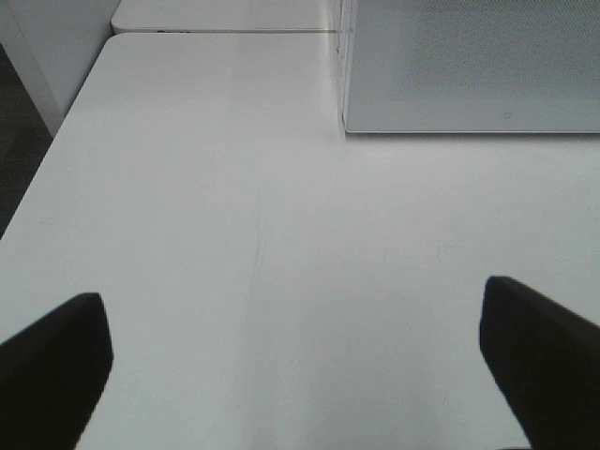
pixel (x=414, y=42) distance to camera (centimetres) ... 44.3
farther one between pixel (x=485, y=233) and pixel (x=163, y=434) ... pixel (x=485, y=233)
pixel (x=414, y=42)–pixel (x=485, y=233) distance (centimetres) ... 19.5
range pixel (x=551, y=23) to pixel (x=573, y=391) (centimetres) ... 43.8
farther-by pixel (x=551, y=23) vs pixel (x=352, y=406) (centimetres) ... 8.0
